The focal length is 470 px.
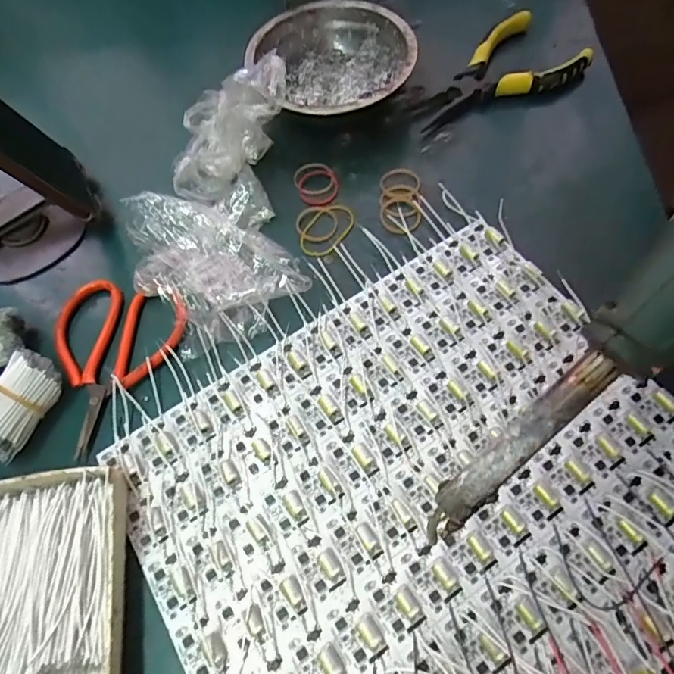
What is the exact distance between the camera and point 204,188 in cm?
33.9

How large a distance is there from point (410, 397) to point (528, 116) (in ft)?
0.815

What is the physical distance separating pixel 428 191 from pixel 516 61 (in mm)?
152

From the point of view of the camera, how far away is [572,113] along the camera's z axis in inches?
14.23

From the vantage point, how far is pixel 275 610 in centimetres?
23.5

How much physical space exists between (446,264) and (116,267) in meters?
0.249

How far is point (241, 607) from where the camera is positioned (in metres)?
0.236

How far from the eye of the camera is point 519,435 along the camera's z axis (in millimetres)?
176

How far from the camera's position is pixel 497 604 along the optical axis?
0.229 m

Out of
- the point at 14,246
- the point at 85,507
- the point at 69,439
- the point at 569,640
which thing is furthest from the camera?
the point at 14,246

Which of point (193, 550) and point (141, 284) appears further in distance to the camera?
point (141, 284)

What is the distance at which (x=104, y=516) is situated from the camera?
24.3cm

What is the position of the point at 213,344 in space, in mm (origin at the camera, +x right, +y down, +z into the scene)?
(-77, 5, 295)

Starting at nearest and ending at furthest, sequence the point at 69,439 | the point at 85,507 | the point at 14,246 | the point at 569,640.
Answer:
the point at 569,640 < the point at 85,507 < the point at 69,439 < the point at 14,246

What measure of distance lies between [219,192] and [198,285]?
0.256 feet

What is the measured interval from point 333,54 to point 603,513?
0.386 m

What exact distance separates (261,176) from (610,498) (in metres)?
0.299

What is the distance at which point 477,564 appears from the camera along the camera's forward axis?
0.237m

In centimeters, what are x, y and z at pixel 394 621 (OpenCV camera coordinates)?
(2.8, 13.8, 22.9)

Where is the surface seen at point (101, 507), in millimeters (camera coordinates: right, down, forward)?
(-123, 89, 246)

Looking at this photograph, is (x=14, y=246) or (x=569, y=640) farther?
(x=14, y=246)

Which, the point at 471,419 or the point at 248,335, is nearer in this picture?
the point at 471,419

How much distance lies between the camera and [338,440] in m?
0.269
